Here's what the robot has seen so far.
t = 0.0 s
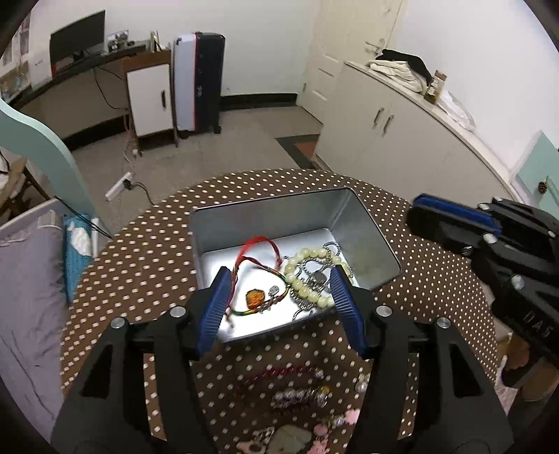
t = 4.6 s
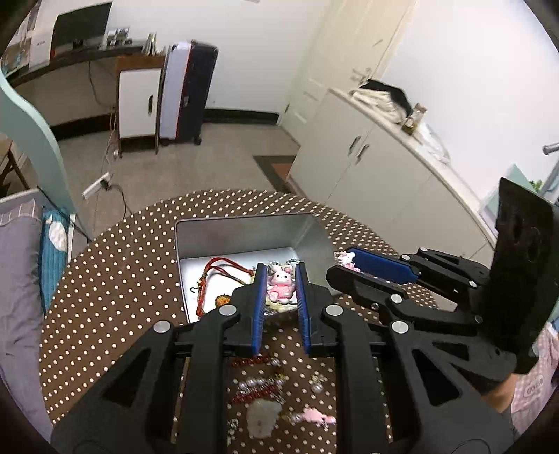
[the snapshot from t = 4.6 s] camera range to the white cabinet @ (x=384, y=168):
0.921 metres.
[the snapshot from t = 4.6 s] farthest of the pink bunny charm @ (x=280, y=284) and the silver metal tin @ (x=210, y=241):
The silver metal tin.
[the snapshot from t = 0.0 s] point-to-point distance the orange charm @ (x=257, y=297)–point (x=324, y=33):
2.270 metres.
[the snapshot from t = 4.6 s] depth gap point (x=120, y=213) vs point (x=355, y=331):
0.857 metres.
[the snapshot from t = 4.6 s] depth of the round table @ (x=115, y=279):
0.164 metres.
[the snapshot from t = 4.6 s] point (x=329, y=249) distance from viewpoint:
0.207 metres.
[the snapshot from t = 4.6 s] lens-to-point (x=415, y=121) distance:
0.942 metres.
